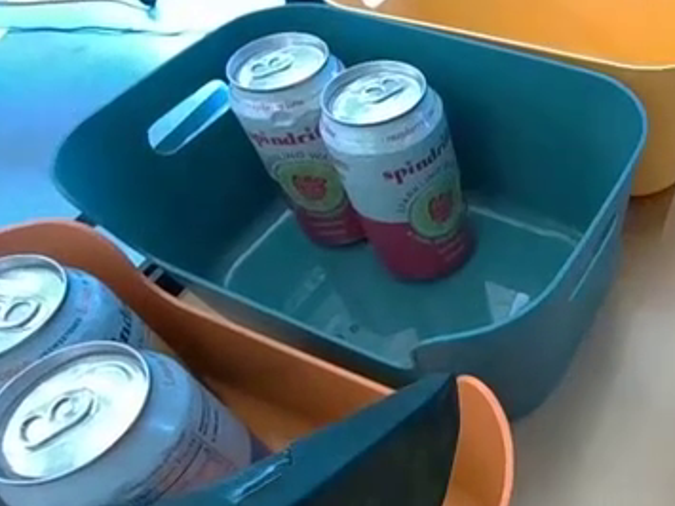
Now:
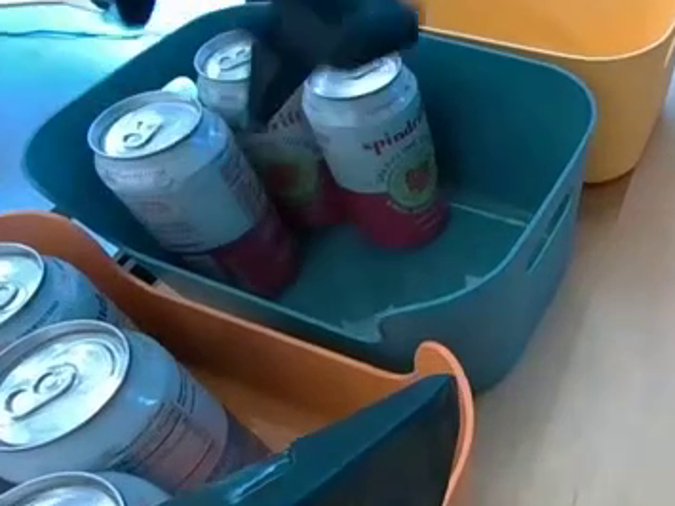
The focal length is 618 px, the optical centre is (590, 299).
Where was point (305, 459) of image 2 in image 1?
on the gripper
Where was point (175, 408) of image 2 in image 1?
[196, 437]
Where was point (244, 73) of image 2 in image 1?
[274, 83]
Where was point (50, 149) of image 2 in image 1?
[80, 155]
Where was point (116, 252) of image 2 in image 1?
[142, 261]
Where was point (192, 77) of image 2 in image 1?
[225, 82]
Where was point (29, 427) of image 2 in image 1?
[43, 458]
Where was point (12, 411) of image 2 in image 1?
[26, 440]
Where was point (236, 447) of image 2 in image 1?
hidden
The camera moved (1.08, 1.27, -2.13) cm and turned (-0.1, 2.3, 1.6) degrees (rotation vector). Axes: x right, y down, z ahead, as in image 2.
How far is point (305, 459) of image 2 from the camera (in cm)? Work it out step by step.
Same point in image 1: it moves with the camera, so can't triangulate
Depth by eye ≈ 7.2 cm
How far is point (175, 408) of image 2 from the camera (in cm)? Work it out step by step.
Same point in image 1: (196, 437)
Lens distortion: small
With the camera's turn undone = (196, 437) rotated by (0.1, -2.3, -1.6) degrees = (165, 451)
Parallax in y = 451 − 408 = 43 px
Pixels from centre = 451 − 299 = 152 px
Depth = (focal length × move down − pixels from centre × move ahead) ÷ parallax = (618 × 1.27 − 152 × (-2.13)) ÷ 43 = (784.86 − (-323.76)) ÷ 43 = 1108.62 ÷ 43 = 25.8 cm
